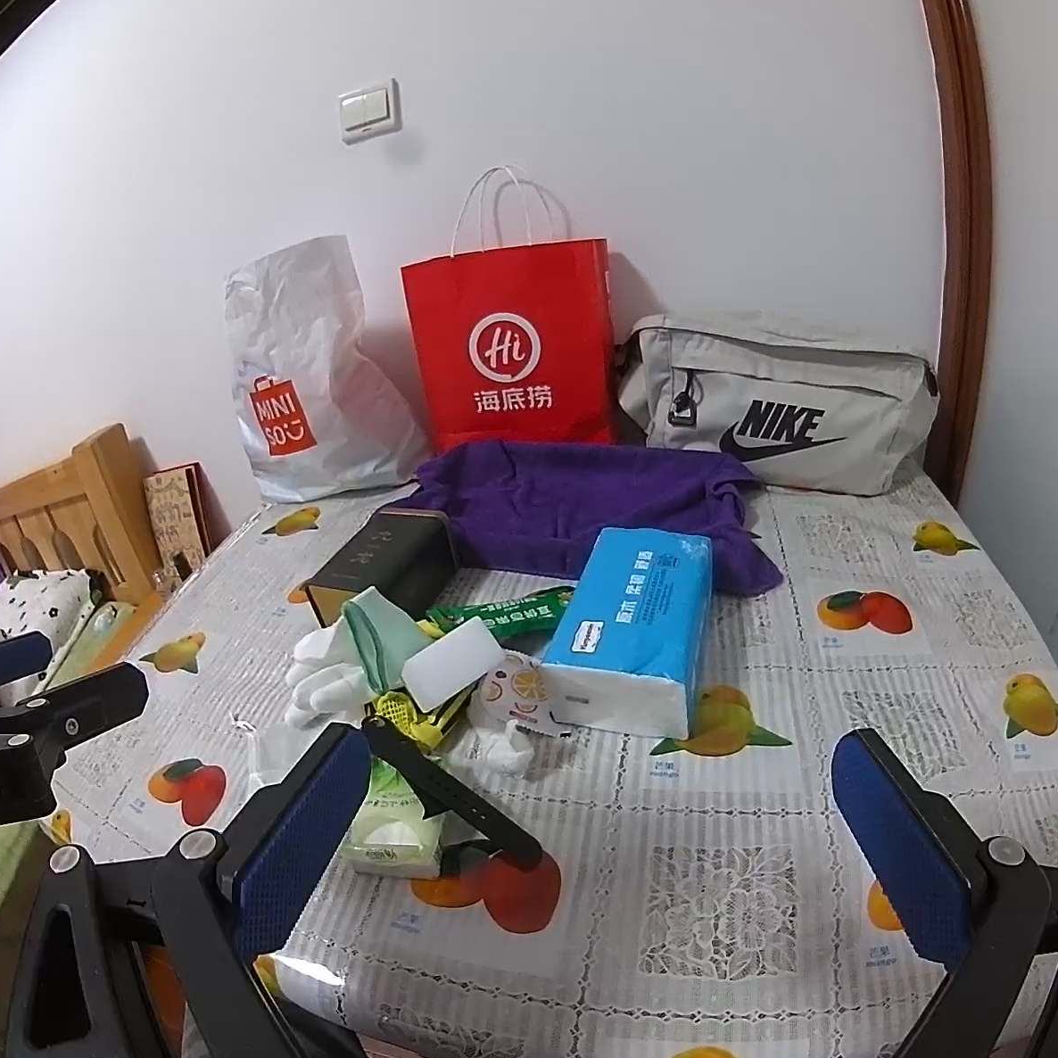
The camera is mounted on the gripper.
Operator: In a smallest-to-largest lineup, would putting the grey Nike bag at 814,409 after the blue tissue pack at 621,659 be a mistake?
Robot: no
Operator: For a person standing where the camera is and facing the same way, which hand, left or right, is nearer to the grey Nike bag at 814,409?
Robot: right
Operator: To fill a windowsill from end to end, which would you need a greater number of, the grey Nike bag at 814,409 or the blue tissue pack at 621,659?
Robot: the blue tissue pack
